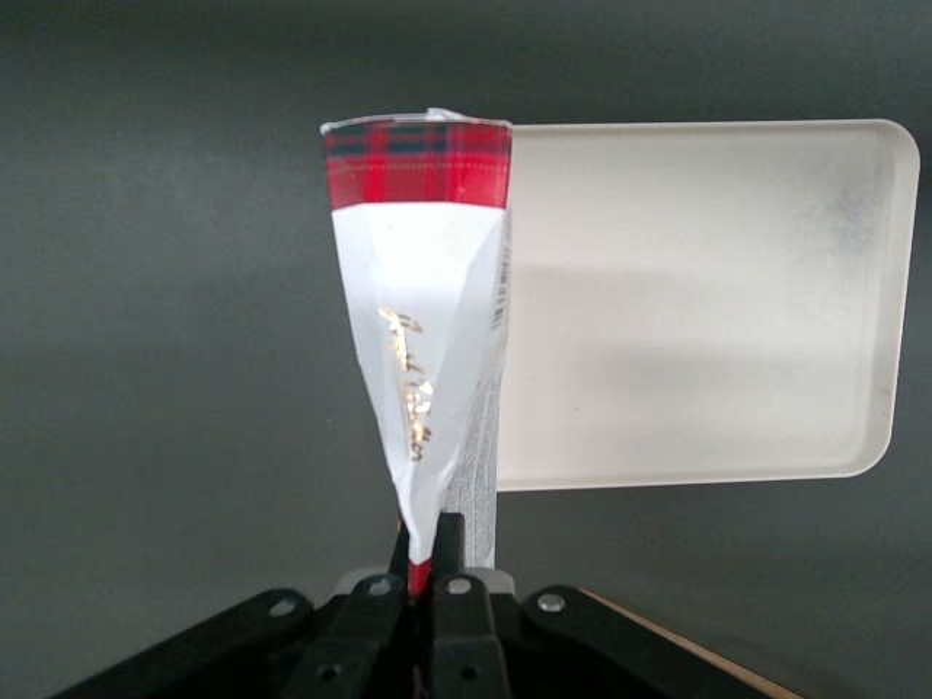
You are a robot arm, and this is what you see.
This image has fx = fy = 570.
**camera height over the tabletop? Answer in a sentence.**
The camera is at 41.8 cm.

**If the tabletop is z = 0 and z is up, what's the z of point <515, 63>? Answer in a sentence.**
Its height is 0.0 cm.

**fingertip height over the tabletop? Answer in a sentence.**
The tips are 26.6 cm up.

